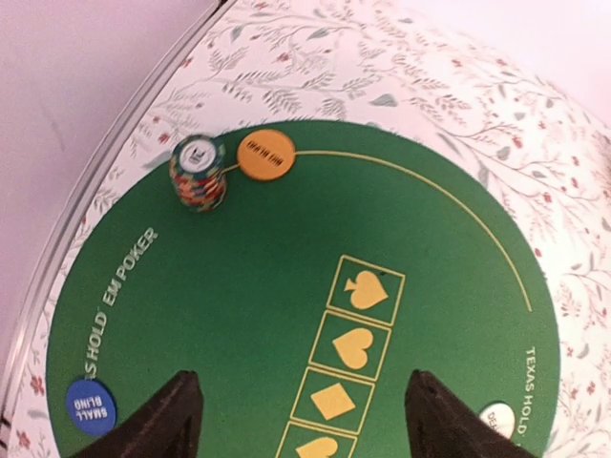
Tell me the distance from the viewpoint to the spot at (522,238). I need it in cm. Roughly is fine. Reply in plain English.
Maybe 28 cm.
What distance separates the spot at (53,281) from the spot at (522,238)? I need it in cm. Roughly is fine. Reply in plain English.
Estimated: 45 cm.
In this picture, how far from the camera is the spot at (245,410)? I need it in cm. Roughly is fine. Reply in plain English.
Its depth is about 21 cm.
does the spot at (403,390) sit closer to the lens than the spot at (120,143) does
Yes
How far away from the viewer does the spot at (53,281) sit? I need it in cm. Roughly is fine. Reply in plain English.
Roughly 23 cm.
